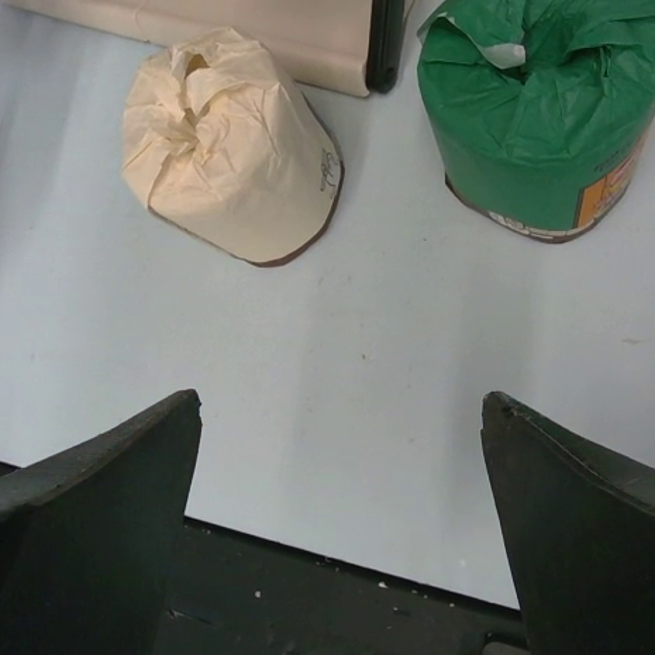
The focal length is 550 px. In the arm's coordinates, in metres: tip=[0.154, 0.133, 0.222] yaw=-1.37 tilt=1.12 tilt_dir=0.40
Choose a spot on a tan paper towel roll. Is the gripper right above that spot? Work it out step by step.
Tan paper towel roll: at (316, 38)
Where the gripper would land: (472, 427)
Gap right in the picture: about -0.089 m
Gap up in the picture: about 0.272 m
Picture right, in the arm's axes = (cos(yaw), sin(yaw)) = (cos(-1.37), sin(-1.37)) = (0.199, -0.980)
Picture up, in the arm's axes = (-sin(yaw), cos(yaw)) = (0.980, 0.199)
Move = gap right * picture right + gap up * picture up = -0.089 * (0.199, -0.980) + 0.272 * (0.980, 0.199) = (0.249, 0.141) m
Target = tip + move = (0.154, 0.133) + (0.249, 0.141) = (0.403, 0.274) m
Distance to move = sqrt(0.249^2 + 0.141^2) = 0.286 m
Lined up (within 0.02 m)? 0.286 >= 0.02, so no
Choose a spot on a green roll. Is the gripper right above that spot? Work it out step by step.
Green roll: at (541, 90)
Where the gripper would land: (472, 427)
Gap right in the picture: about 0.056 m
Gap up in the picture: about 0.137 m
Picture right, in the arm's axes = (cos(yaw), sin(yaw)) = (cos(-1.37), sin(-1.37)) = (0.199, -0.980)
Picture up, in the arm's axes = (-sin(yaw), cos(yaw)) = (0.980, 0.199)
Move = gap right * picture right + gap up * picture up = 0.056 * (0.199, -0.980) + 0.137 * (0.980, 0.199) = (0.145, -0.028) m
Target = tip + move = (0.154, 0.133) + (0.145, -0.028) = (0.299, 0.105) m
Distance to move = sqrt(0.145^2 + (-0.028)^2) = 0.148 m
Lined up (within 0.02 m)? 0.148 >= 0.02, so no
